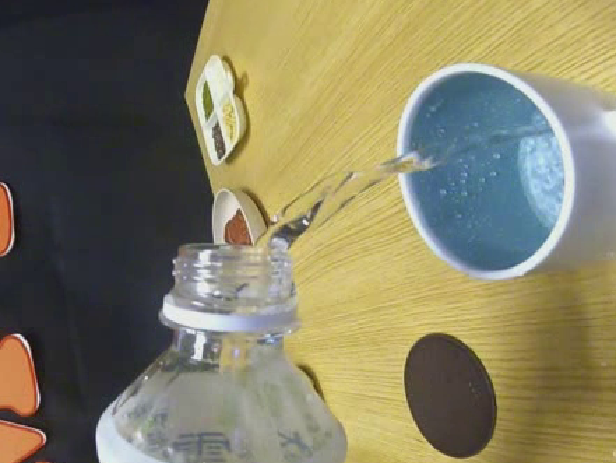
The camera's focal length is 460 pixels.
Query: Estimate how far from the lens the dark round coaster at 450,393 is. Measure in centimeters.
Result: 34.0 cm
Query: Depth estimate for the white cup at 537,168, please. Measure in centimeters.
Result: 24.6 cm
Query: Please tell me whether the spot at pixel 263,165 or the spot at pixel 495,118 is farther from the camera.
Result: the spot at pixel 263,165
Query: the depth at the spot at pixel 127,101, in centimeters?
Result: 88.7 cm
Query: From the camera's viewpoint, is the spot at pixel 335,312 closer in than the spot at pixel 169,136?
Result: yes
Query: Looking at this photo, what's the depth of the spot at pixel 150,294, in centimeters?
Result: 75.5 cm
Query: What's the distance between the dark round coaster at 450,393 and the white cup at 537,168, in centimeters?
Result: 21.4 cm
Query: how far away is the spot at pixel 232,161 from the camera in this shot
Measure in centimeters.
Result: 72.9 cm
